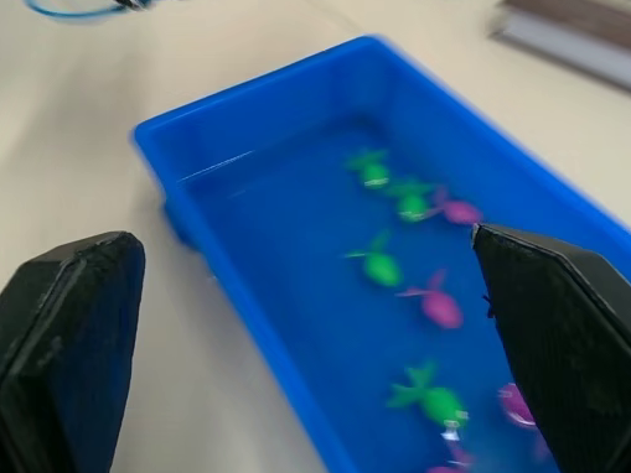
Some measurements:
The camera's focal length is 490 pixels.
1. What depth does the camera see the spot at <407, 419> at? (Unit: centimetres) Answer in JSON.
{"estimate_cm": 24.1}
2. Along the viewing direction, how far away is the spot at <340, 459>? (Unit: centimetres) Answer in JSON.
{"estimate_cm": 18.1}
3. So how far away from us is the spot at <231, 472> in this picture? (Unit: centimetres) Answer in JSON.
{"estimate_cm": 23.9}
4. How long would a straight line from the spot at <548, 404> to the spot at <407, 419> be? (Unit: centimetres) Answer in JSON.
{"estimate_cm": 17.8}
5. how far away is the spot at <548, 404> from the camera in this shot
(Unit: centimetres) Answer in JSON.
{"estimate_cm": 7.6}
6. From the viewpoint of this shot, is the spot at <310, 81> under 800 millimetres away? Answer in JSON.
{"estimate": true}
